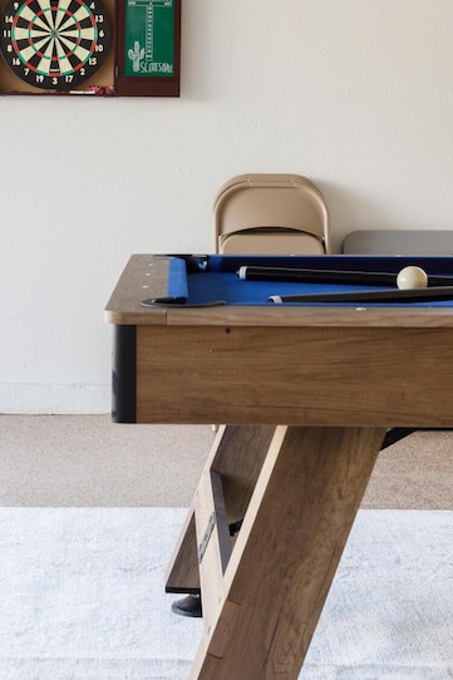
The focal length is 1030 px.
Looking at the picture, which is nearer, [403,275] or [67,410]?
[403,275]

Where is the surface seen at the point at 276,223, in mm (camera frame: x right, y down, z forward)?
(205, -473, 4171)

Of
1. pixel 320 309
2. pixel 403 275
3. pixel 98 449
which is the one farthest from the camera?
pixel 98 449

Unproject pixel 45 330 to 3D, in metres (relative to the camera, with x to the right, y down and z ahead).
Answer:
(-0.78, -0.04, 4.39)

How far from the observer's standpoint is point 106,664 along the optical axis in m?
2.14

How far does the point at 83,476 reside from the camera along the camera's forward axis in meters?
3.53

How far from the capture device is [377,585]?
8.49 feet

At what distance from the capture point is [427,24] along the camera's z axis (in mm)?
4278

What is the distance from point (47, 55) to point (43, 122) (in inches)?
11.0

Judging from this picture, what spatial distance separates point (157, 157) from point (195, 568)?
225 cm

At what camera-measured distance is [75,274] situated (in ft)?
14.3

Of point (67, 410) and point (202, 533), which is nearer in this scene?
point (202, 533)

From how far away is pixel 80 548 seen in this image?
2.79 m

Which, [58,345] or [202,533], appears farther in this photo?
[58,345]

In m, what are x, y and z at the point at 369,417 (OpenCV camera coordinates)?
(0.22, 0.12, 1.59)

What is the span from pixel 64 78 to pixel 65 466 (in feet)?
5.33

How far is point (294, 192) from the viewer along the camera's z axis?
4216mm

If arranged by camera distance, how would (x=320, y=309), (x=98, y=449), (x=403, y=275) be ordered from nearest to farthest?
(x=320, y=309) < (x=403, y=275) < (x=98, y=449)

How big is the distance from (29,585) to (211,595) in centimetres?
80

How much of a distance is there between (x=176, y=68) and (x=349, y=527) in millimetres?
2877

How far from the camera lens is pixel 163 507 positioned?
10.5 feet

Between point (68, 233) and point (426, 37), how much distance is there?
1.73 m

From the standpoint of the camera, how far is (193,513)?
240 centimetres
